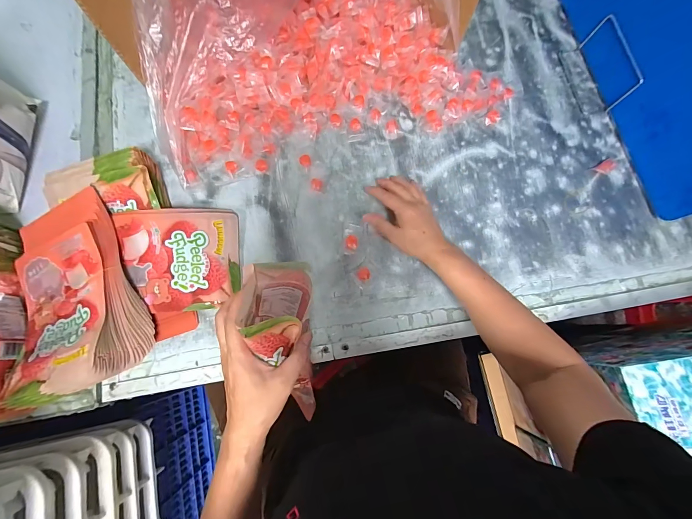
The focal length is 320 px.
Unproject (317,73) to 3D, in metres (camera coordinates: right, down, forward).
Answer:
(-0.052, -0.337, 0.583)

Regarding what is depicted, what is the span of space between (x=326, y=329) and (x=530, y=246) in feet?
1.233

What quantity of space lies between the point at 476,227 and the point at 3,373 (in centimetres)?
73.6

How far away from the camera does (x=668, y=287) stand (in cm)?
55.5

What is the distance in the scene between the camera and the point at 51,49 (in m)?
0.624

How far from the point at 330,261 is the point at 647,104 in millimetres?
591

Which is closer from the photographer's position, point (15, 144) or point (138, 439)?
point (15, 144)

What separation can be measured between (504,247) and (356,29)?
1.545 ft

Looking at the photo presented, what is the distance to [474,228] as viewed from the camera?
1.847 ft

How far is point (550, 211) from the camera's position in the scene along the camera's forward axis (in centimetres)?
57.2

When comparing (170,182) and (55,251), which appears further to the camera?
(170,182)

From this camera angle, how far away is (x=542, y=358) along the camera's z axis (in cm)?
39.0

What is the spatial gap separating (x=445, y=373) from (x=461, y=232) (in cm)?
24.8

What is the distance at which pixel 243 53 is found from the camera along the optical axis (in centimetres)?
51.8

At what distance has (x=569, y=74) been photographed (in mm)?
636

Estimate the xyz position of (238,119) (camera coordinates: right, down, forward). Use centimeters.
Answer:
(-19.0, -24.8, 56.7)

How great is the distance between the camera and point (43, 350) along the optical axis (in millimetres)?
449

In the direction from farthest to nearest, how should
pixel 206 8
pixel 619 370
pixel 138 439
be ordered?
pixel 138 439 → pixel 206 8 → pixel 619 370

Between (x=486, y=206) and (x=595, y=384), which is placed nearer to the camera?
(x=595, y=384)

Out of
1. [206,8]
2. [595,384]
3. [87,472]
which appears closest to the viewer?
[595,384]

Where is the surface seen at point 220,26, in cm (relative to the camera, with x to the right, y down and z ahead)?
(-19.0, -35.2, 48.4)

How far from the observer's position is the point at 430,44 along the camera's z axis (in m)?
0.580

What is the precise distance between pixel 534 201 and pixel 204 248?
571mm
